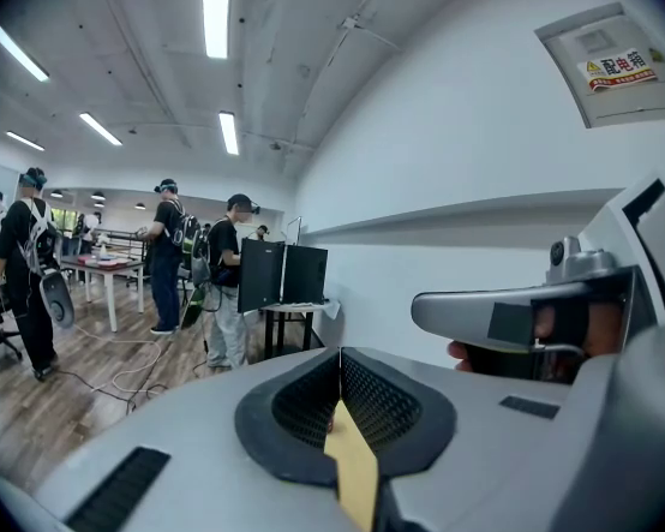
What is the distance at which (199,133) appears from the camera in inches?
111.39

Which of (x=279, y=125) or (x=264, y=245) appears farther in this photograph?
(x=279, y=125)

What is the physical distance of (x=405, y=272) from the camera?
3.613 feet

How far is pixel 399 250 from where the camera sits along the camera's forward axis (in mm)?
1163

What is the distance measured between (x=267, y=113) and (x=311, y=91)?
3.604 feet

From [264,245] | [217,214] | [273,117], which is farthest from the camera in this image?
[217,214]

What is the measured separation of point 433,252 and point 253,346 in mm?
2115

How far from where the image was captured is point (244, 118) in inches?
93.69

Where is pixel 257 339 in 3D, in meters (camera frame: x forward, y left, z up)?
(2.172, 0.966, -0.947)

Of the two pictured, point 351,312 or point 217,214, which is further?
point 217,214

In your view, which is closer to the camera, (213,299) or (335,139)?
(213,299)

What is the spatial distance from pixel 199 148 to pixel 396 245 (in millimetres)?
5060

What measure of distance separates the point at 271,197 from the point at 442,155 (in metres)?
4.317

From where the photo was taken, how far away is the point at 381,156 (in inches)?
45.97

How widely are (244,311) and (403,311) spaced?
3.284ft

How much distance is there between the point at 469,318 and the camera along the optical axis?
82mm

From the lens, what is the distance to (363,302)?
1503 mm

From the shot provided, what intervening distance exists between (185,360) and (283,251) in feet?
4.855

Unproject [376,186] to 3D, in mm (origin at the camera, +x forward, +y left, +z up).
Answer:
(1201, -311, 566)

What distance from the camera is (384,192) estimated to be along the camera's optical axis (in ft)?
3.624

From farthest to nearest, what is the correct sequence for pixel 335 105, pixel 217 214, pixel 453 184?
pixel 217 214
pixel 335 105
pixel 453 184

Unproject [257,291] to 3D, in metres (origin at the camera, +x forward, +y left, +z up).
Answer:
(1.169, 0.503, -0.171)

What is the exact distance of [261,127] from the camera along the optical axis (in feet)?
8.695
